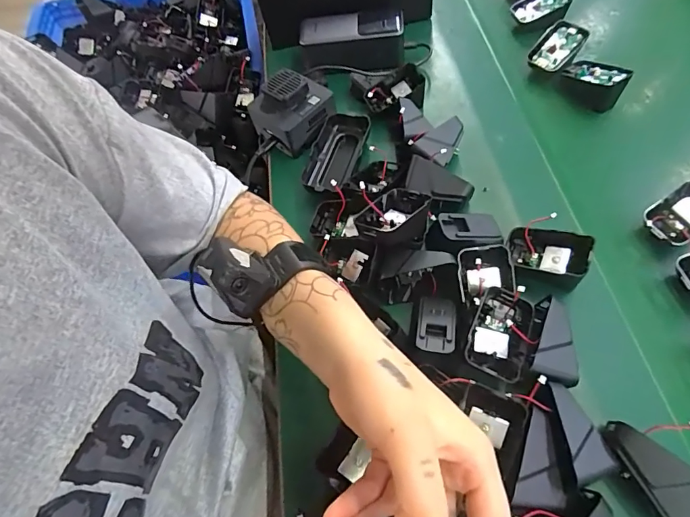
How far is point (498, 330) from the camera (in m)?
0.327
